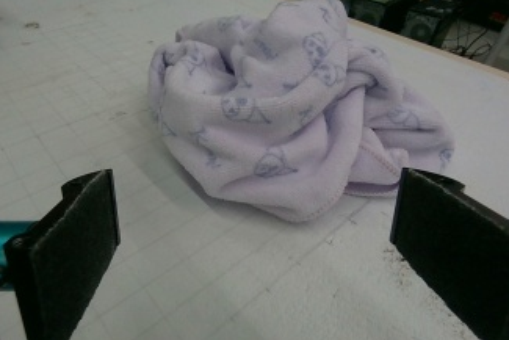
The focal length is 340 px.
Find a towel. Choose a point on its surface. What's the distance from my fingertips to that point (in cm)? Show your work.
Where the fingertips would meet: pixel (245, 193), depth ~ 11.2 cm
Towel: pixel (279, 104), depth ~ 17.6 cm
Forward = object depth - fingertip depth = 17.6 - 11.2 = 6.4 cm
Right of the fingertips ~ 2.3 cm
Down from the fingertips ~ -4.2 cm
Distance = sqrt(forward**2 + right**2 + down**2) = sqrt(6.4**2 + 2.3**2 + (-4.2)**2) = 8.0 cm
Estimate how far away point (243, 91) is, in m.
0.189
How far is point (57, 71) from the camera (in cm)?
32.9
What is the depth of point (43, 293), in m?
0.063
